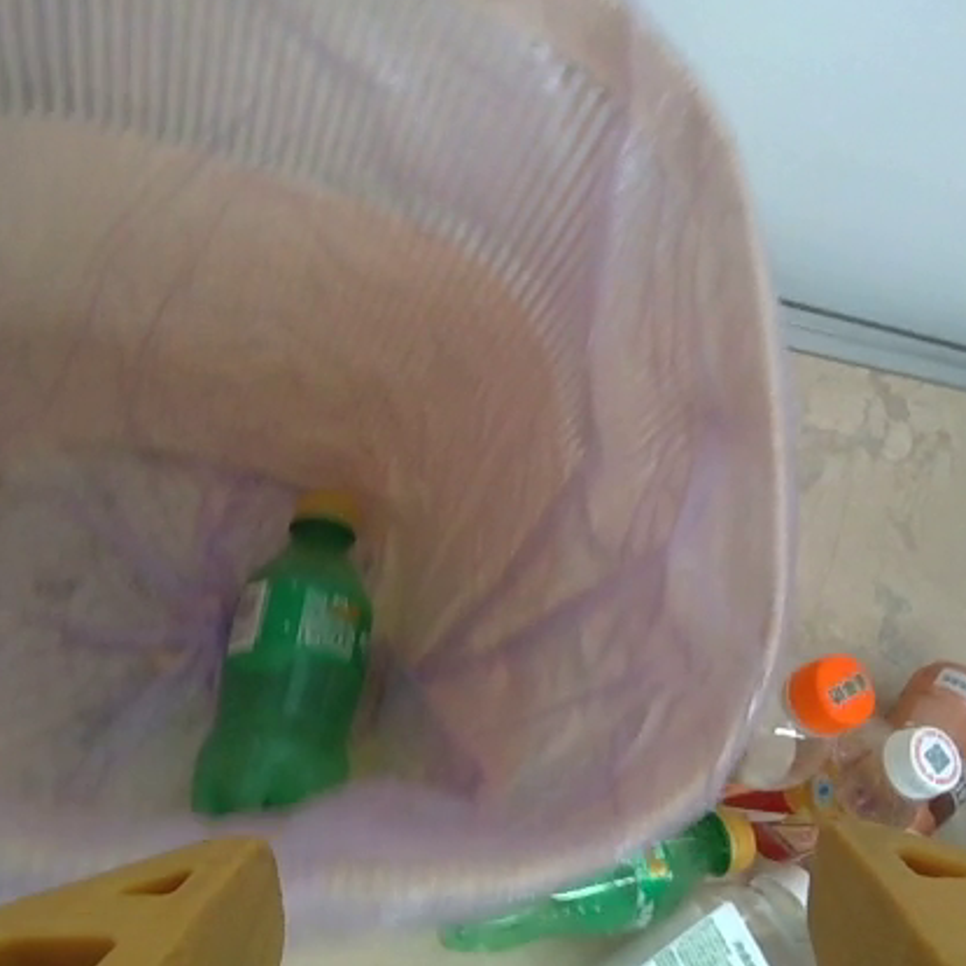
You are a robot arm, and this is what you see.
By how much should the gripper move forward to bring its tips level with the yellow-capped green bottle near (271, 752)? 22.1 centimetres
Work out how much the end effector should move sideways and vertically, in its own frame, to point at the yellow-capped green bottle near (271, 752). 10.6 centimetres left; 16.7 centimetres down
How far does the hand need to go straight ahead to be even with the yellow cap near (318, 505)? 34.3 centimetres
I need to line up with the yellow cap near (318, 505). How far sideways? 10.8 centimetres left
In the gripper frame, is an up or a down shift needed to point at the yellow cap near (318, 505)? down
